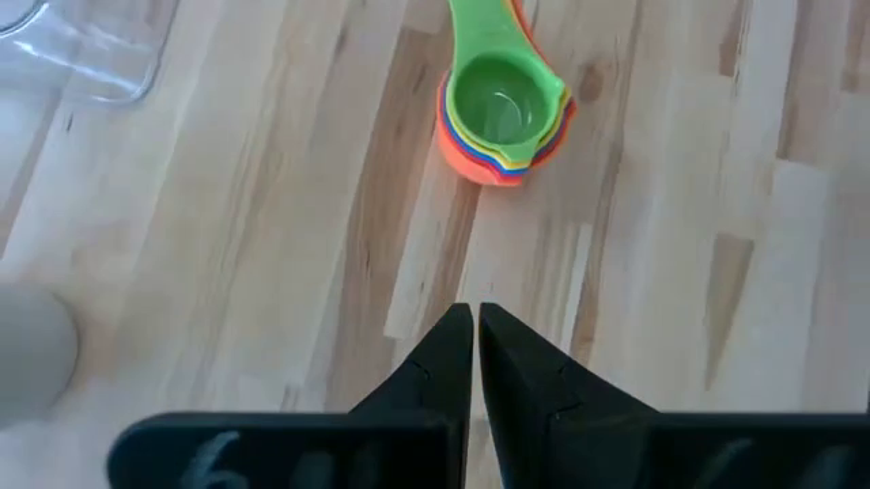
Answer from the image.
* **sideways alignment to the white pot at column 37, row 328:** 25.2 centimetres to the left
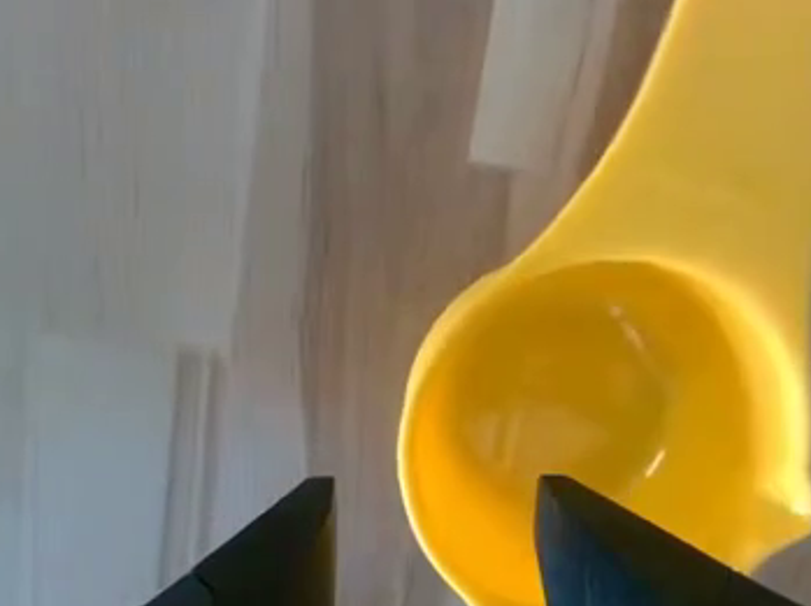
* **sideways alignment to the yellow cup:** 4.0 centimetres to the right
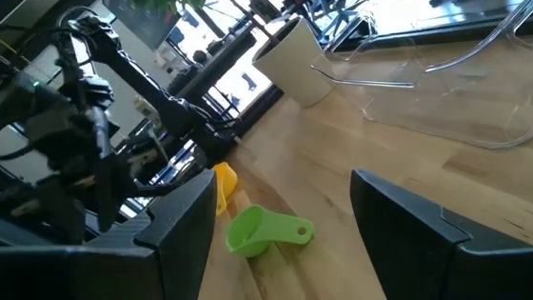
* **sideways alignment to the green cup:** 0.6 centimetres to the left
